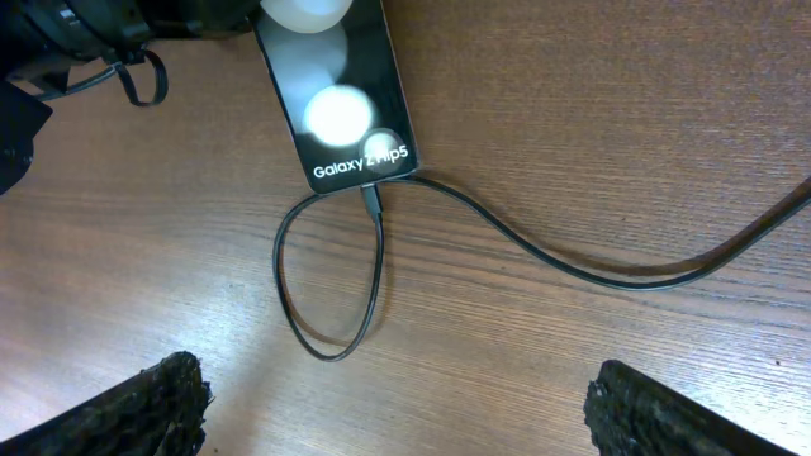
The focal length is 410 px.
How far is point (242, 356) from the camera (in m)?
0.35
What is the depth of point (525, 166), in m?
0.23
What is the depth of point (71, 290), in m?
0.44
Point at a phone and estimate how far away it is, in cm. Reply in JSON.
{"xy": [325, 43], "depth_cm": 23.5}
